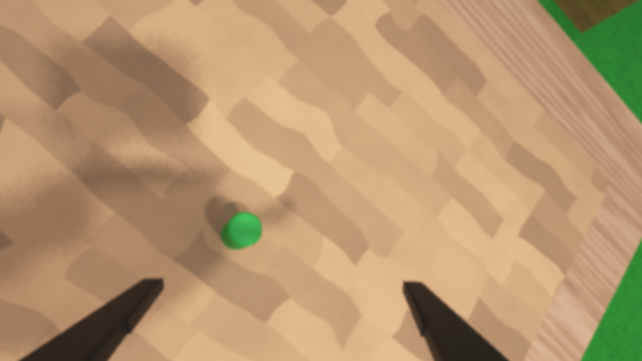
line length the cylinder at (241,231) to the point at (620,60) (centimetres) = 187.8
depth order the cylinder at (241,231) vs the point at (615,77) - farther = point at (615,77)
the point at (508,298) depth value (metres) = 0.353
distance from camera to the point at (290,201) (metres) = 0.307
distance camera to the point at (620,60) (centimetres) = 162.7
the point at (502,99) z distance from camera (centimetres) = 39.6
